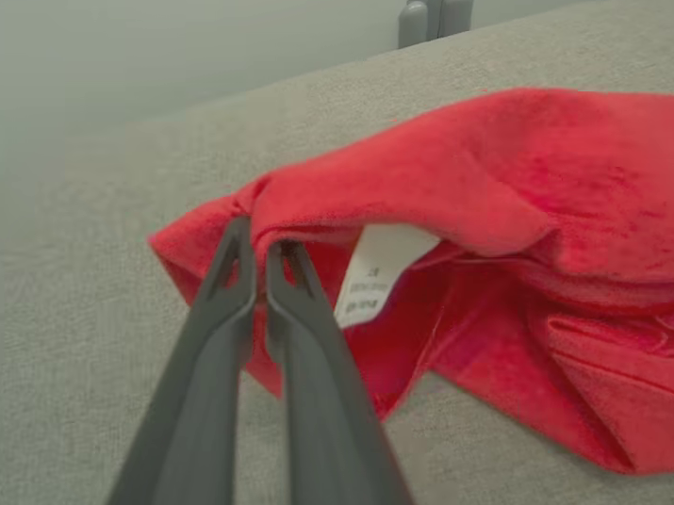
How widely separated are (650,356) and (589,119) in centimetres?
9.0

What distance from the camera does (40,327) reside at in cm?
24.1

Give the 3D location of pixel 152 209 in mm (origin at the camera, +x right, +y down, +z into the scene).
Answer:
(-120, -27, 285)

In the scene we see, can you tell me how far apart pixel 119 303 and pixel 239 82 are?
18.87 inches

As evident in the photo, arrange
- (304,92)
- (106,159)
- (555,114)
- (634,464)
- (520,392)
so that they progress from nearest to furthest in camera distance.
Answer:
(555,114), (634,464), (520,392), (106,159), (304,92)

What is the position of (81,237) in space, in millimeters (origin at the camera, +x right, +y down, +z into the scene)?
(-165, -8, 276)

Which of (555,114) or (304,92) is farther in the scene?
(304,92)

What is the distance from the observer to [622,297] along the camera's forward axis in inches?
7.11

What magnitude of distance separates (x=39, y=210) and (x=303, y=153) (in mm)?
194

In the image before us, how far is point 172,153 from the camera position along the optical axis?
0.32 m

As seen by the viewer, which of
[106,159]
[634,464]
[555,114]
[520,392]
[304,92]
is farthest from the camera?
[304,92]

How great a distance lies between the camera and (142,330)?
237mm

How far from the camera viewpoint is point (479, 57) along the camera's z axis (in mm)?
367

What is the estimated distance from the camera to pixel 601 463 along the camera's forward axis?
19.6 cm

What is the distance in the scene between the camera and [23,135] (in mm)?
591

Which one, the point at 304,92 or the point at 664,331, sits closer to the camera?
the point at 664,331

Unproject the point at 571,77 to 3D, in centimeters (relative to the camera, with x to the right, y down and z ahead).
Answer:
(16.0, -12.1, 33.8)

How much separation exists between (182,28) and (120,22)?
0.259ft

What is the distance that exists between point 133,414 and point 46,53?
1.719ft

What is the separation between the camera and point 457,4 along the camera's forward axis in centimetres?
64.7

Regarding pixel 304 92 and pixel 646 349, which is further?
pixel 304 92

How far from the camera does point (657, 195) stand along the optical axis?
16.4cm
